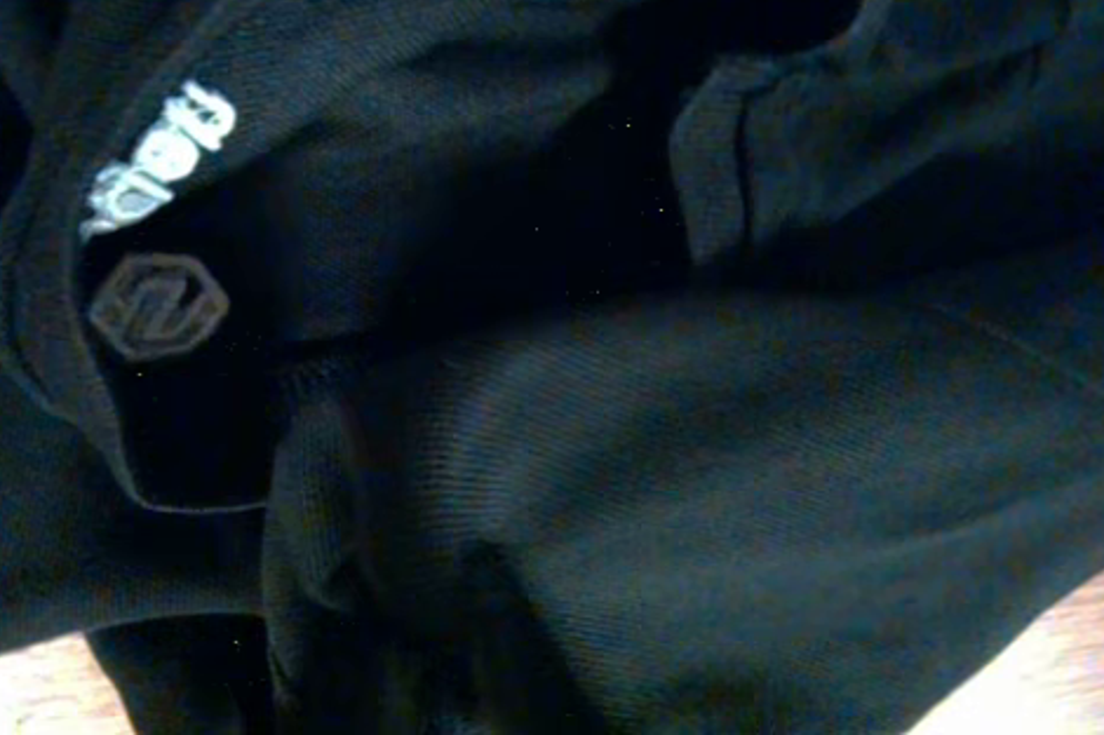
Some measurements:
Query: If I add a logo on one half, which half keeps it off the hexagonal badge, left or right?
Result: right
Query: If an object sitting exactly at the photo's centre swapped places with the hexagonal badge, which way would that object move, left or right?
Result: left
